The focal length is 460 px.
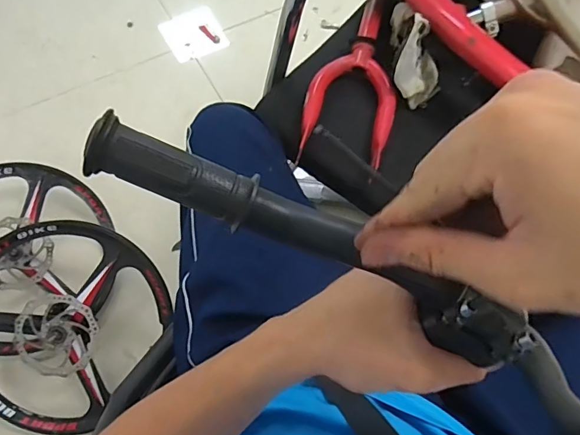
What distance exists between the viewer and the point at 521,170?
0.15 meters

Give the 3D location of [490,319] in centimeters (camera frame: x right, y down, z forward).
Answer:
(9.2, 4.8, 22.6)

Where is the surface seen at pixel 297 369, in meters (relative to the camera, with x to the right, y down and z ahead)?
(0.003, 0.087, 0.263)

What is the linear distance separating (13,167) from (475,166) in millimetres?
1084

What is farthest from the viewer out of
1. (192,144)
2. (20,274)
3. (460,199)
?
(20,274)

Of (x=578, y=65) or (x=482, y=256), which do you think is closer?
(x=482, y=256)

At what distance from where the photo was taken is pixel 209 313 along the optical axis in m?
0.47

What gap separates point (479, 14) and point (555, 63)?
0.392 ft

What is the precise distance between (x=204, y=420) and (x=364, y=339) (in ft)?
0.41

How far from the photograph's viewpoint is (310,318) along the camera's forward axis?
265mm

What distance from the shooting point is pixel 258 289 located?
1.402ft

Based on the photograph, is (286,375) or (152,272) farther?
(152,272)

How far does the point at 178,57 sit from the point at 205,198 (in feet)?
3.82

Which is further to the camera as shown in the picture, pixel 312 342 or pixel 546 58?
pixel 546 58

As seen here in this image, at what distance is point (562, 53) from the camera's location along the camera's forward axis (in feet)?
2.11

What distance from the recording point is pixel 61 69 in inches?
47.91

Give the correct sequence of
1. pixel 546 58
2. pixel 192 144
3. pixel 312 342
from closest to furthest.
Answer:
pixel 312 342 → pixel 192 144 → pixel 546 58

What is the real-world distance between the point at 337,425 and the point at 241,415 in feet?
0.37

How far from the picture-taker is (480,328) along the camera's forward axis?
229mm

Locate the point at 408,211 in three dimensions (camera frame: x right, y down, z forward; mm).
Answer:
(46, -2, 189)

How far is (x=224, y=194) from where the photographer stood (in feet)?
0.75

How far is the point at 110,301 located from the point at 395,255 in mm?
935

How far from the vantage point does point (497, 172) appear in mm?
155
